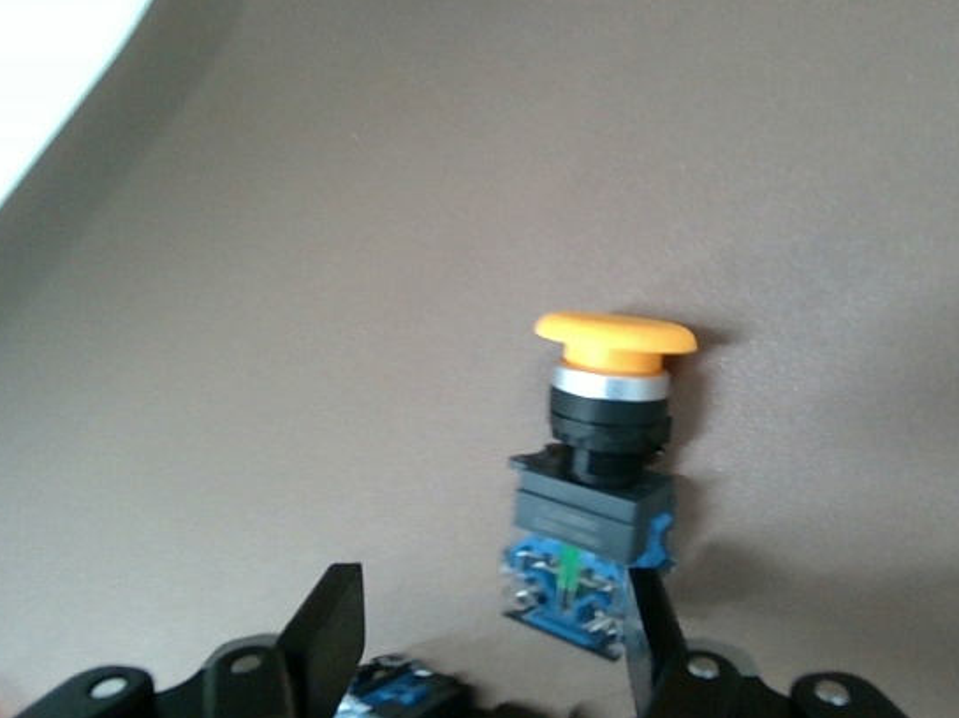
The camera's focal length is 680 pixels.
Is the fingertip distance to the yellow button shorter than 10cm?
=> yes
